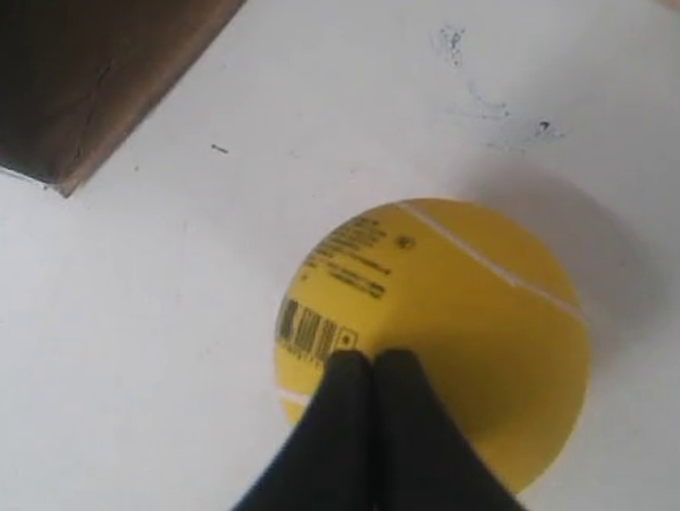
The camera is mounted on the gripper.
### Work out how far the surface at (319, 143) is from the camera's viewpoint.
It's about 20.6 cm away.

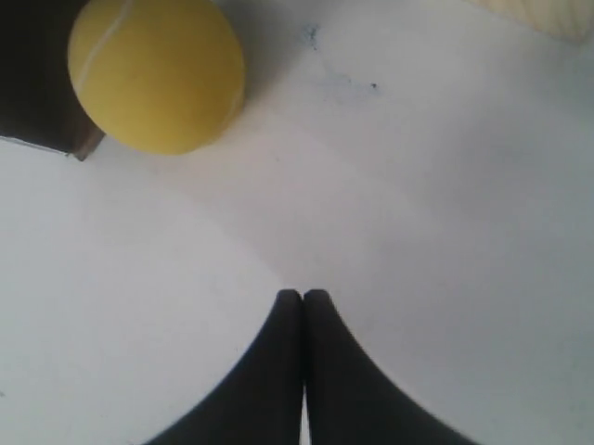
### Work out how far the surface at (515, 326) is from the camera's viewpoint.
It's about 13.7 cm away.

